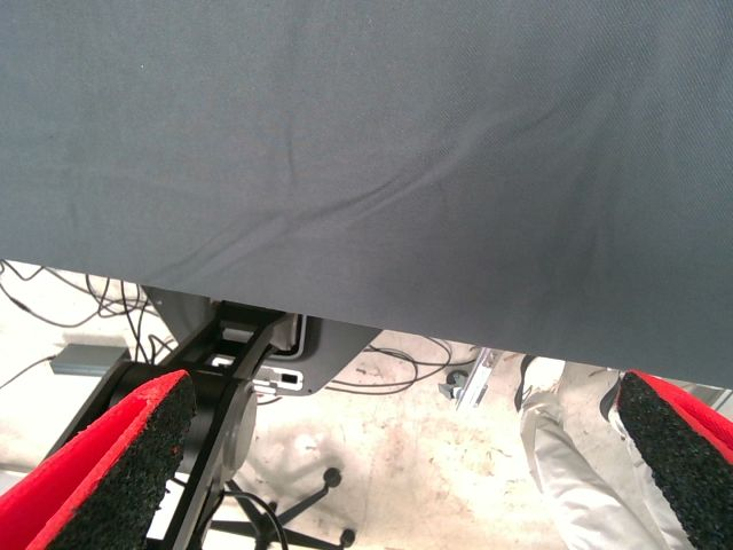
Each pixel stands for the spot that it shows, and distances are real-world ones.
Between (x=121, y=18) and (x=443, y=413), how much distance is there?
142.3 cm

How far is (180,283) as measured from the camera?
0.251 metres

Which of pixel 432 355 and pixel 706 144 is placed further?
pixel 432 355

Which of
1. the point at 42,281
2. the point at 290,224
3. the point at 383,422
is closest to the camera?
the point at 290,224

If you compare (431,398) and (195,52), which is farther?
(431,398)

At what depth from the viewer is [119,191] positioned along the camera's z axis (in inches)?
8.93

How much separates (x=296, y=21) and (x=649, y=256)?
0.664 ft

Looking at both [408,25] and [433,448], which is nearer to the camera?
[408,25]

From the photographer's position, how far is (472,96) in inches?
7.61

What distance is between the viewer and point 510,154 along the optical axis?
204 mm

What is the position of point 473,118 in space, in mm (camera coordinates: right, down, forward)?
(47, -74, 198)

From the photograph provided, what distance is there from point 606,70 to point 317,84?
12.4 cm

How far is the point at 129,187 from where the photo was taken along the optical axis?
0.740 feet

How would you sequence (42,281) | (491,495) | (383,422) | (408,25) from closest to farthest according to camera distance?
(408,25) → (42,281) → (383,422) → (491,495)

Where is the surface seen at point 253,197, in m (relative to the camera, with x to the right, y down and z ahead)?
(-0.059, -0.043, 0.223)

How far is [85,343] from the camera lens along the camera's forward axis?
134.3cm

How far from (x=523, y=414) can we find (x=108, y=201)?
1.398 metres

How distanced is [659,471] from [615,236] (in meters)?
0.163

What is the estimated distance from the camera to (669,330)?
24.2cm

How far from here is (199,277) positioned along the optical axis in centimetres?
24.8

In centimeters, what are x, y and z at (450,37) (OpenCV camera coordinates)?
(3.4, -10.3, 18.3)

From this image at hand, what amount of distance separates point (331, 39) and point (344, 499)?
1781 millimetres

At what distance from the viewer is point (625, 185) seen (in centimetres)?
20.7
